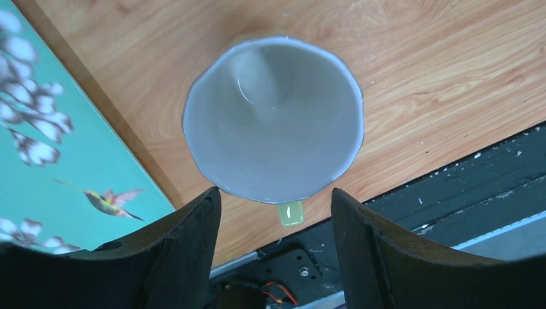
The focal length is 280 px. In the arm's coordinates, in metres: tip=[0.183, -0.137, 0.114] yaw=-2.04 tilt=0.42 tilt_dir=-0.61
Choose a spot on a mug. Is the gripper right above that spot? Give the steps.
Mug: at (277, 165)
Going straight down, the gripper lands at: (275, 189)
Offset right in the picture ≈ 0.002 m
Offset up in the picture ≈ 0.011 m
Picture right, in the arm's axes = (cos(yaw), sin(yaw)) = (cos(-2.04), sin(-2.04)) = (-0.452, -0.892)
Picture up, in the arm's axes = (-sin(yaw), cos(yaw)) = (0.892, -0.452)
Move = offset right × picture right + offset up × picture up = 0.002 × (-0.452, -0.892) + 0.011 × (0.892, -0.452) = (0.009, -0.007) m
New position = tip + move = (0.183, -0.137) + (0.009, -0.007) = (0.192, -0.144) m
Length of the move = √(0.009² + (-0.007)²) = 0.011 m
Lined up (within 0.02 m)? 0.011 < 0.02, so yes
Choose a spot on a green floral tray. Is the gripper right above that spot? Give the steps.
Green floral tray: at (82, 196)
Going straight down, the gripper lands at: (275, 189)
Offset right in the picture ≈ -0.175 m
Offset up in the picture ≈ -0.072 m
Picture right, in the arm's axes = (cos(yaw), sin(yaw)) = (cos(-2.04), sin(-2.04)) = (-0.452, -0.892)
Picture up, in the arm's axes = (-sin(yaw), cos(yaw)) = (0.892, -0.452)
Move = offset right × picture right + offset up × picture up = -0.175 × (-0.452, -0.892) + (-0.072) × (0.892, -0.452) = (0.015, 0.189) m
New position = tip + move = (0.183, -0.137) + (0.015, 0.189) = (0.198, 0.052) m
Length of the move = √(0.015² + 0.189²) = 0.190 m
Lined up (within 0.02 m)? 0.190 ≥ 0.02, so no
